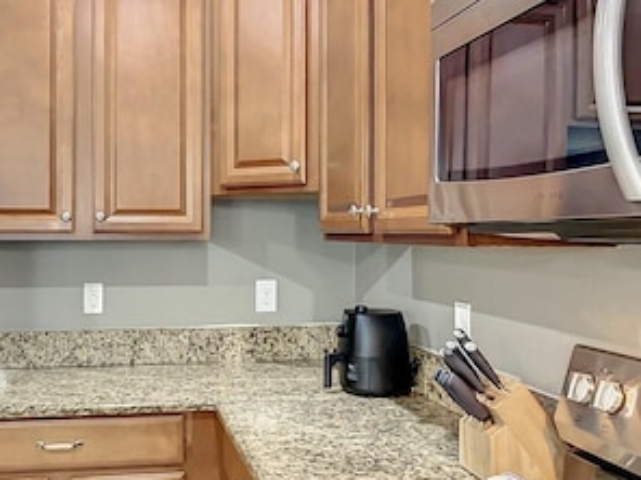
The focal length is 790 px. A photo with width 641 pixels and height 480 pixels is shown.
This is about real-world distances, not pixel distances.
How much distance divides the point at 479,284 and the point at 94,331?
4.54ft

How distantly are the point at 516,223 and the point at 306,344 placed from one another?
69.1 inches

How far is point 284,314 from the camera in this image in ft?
9.71

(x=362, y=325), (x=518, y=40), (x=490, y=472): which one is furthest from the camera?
(x=362, y=325)

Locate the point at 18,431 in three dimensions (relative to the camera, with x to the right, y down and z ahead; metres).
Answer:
(-0.84, 0.53, 2.13)

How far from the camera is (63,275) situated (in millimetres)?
2736

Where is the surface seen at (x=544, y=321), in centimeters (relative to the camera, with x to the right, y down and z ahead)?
(48, 18, 179)

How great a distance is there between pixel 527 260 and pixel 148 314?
146 centimetres

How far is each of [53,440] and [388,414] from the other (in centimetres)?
93

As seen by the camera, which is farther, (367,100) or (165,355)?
(165,355)

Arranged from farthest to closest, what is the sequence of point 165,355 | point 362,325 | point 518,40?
point 165,355
point 362,325
point 518,40

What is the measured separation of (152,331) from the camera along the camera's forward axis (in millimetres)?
2795

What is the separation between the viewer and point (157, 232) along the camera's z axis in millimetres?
2542

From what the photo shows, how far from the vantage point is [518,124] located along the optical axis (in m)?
1.16

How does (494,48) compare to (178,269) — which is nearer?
(494,48)

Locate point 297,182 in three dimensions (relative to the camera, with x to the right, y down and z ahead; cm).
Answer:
(-7, -17, 237)

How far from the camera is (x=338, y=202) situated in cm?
217

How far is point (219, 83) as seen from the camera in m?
2.51

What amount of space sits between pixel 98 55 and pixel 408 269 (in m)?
1.21

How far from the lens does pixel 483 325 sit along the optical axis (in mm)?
2065

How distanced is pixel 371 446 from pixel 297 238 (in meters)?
1.30

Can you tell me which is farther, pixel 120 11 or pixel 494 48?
pixel 120 11

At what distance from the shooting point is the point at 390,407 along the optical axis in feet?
7.19
